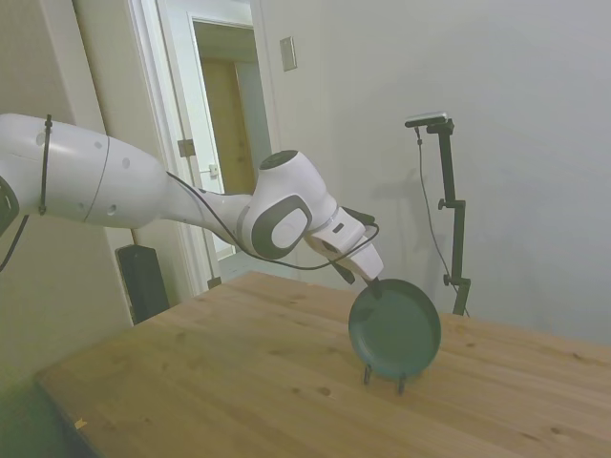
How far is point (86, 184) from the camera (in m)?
0.405
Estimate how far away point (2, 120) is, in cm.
37.6
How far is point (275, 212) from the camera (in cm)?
56.3
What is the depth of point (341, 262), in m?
0.706
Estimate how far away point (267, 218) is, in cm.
55.9
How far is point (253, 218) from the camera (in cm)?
56.4
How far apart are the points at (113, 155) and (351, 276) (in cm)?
53.5
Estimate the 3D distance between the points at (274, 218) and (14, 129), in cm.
31.7
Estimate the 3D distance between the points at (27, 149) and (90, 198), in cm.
7.3
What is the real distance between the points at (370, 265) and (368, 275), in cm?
1.7
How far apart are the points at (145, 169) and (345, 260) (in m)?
0.369
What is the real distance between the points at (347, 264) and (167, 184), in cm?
34.4
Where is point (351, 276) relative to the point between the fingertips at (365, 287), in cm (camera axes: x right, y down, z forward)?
-2.5, -2.0, 2.8
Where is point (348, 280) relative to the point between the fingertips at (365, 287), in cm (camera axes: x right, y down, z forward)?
-3.1, -1.2, 2.6
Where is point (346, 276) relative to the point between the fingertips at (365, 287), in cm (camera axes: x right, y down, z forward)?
-3.8, -2.2, 1.9
